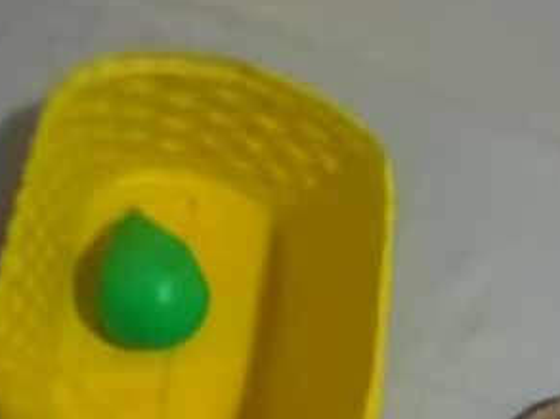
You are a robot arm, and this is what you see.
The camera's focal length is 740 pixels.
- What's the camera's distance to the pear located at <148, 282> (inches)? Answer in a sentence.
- From the viewpoint of this photo, the pear located at <148, 282> is 16 inches away.
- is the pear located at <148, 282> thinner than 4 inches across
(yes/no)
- Yes.
